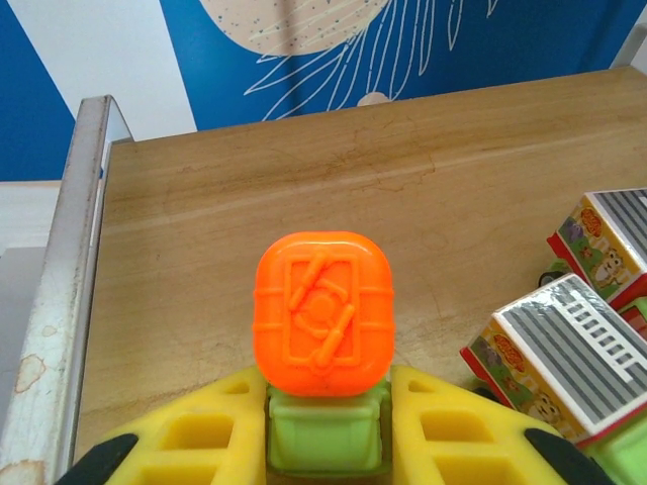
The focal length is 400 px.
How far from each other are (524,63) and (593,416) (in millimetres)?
395

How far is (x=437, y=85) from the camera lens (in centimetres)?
39.6

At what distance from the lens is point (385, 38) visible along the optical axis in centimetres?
35.9

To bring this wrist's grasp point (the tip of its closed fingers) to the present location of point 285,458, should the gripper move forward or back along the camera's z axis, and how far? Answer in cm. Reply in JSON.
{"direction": "back", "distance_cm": 2.3}

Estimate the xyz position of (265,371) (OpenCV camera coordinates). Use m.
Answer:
(-0.010, 0.022, 0.066)

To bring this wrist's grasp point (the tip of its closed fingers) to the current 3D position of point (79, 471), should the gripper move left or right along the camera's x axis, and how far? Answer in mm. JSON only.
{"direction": "left", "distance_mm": 36}

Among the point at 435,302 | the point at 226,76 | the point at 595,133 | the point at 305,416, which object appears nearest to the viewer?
the point at 305,416

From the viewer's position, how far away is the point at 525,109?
20.2cm

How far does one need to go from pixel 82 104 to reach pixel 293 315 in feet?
0.50

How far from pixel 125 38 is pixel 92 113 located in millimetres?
246

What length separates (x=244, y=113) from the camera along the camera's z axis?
0.41 metres

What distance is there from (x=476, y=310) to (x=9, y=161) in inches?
20.82

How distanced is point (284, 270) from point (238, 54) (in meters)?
0.35

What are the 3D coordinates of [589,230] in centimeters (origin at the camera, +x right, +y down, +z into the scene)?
(7.5, -0.3, 11.1)

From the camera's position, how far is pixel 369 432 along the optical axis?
68 mm

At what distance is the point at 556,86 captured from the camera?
216 mm

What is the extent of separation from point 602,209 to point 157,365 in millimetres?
134

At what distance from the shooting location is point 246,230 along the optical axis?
0.496ft

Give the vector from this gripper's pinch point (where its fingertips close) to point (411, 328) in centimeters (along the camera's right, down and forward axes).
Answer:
(2.6, -0.8, 3.2)

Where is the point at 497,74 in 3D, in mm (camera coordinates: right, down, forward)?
(171, -165, 388)

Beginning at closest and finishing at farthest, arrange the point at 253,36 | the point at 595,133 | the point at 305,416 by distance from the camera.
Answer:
1. the point at 305,416
2. the point at 595,133
3. the point at 253,36

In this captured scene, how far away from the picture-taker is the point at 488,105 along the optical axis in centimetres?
20.4

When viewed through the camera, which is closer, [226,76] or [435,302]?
[435,302]

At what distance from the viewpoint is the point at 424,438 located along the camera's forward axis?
0.06 m

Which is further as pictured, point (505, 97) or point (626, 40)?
point (626, 40)

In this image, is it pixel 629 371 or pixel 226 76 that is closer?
pixel 629 371

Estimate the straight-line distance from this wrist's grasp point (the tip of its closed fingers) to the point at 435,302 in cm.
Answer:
5.4
